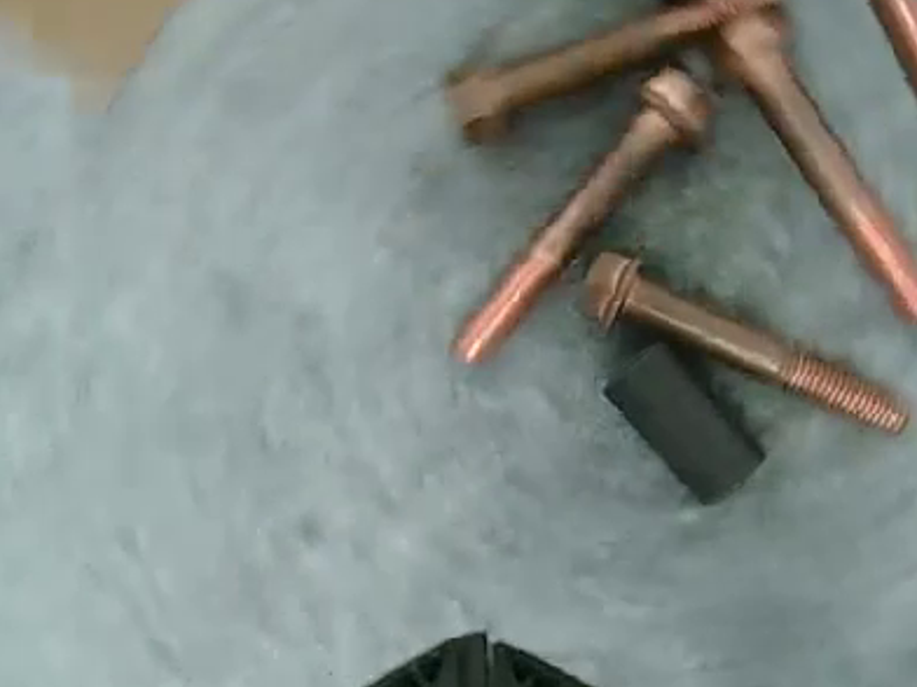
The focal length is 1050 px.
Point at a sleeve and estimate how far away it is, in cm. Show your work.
Location: (681, 417)
Endpoints: (649, 447), (711, 391)
Apparent size = √((711 − 649)² + (447 − 391)²) = 84 px
Real size ≈ 1.8 cm
Depth = focal length × real size ÷ apparent size = 1050 × 1.8 ÷ 84 = 22.5 cm
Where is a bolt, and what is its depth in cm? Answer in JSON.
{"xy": [745, 351], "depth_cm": 22.5}
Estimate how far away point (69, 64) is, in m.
0.227
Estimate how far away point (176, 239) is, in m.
0.247
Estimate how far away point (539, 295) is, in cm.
23.6
